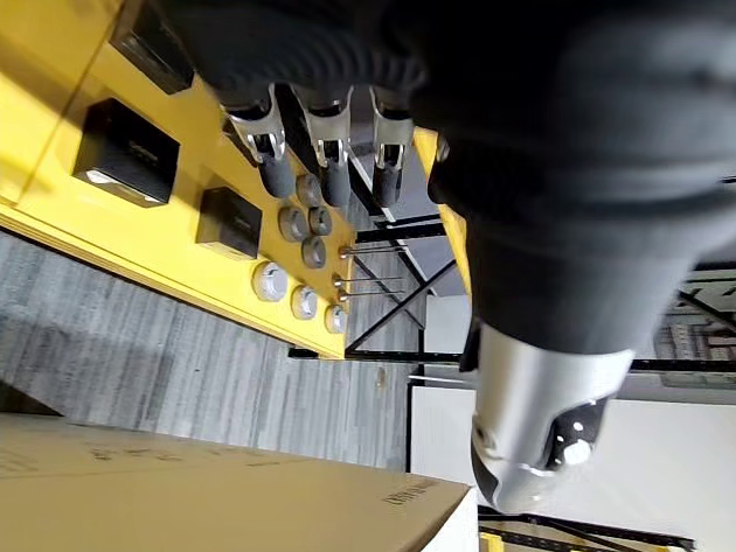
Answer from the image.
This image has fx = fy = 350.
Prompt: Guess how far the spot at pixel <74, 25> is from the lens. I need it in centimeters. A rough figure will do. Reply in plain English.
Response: The distance between the camera and the spot at pixel <74, 25> comes out to 45 cm.

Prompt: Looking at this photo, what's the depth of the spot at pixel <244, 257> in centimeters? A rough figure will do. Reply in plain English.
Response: The distance between the camera and the spot at pixel <244, 257> comes out to 66 cm.

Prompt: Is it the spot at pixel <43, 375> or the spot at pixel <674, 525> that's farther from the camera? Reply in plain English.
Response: Of the pair the spot at pixel <43, 375> and the spot at pixel <674, 525>, the one farther out is the spot at pixel <674, 525>.

